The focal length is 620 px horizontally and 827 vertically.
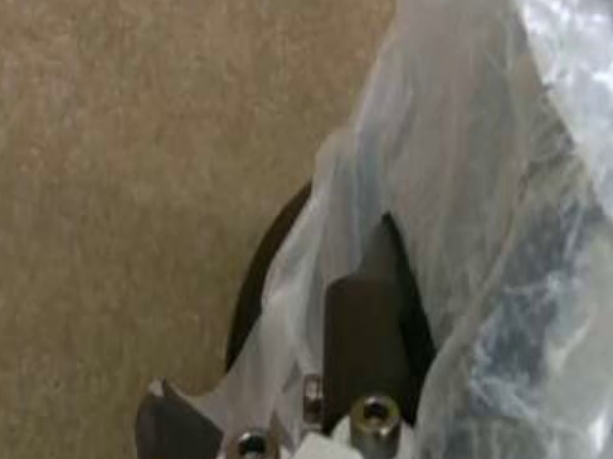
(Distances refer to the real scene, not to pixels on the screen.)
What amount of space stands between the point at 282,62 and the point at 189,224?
112 mm

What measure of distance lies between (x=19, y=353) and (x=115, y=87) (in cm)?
13.2

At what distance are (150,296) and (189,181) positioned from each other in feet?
0.20

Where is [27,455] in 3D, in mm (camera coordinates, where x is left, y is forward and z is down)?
(150, 337, 92)

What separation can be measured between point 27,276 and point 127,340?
0.199 feet

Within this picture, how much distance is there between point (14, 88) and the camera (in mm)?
372

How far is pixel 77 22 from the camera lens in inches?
15.45

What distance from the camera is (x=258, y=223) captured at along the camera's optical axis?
0.41 m

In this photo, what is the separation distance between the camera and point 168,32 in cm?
41.1

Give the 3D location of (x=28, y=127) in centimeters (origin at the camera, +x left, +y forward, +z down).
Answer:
(16.1, 37.0, -4.4)

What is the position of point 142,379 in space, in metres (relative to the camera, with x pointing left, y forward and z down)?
(0.095, 0.365, 0.066)

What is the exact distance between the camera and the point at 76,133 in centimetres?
37.9

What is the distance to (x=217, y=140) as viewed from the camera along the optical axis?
1.341 feet

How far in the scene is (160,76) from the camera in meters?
0.40

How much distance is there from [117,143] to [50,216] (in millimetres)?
51

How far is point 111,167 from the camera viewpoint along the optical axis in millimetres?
382

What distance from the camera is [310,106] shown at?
0.44 meters
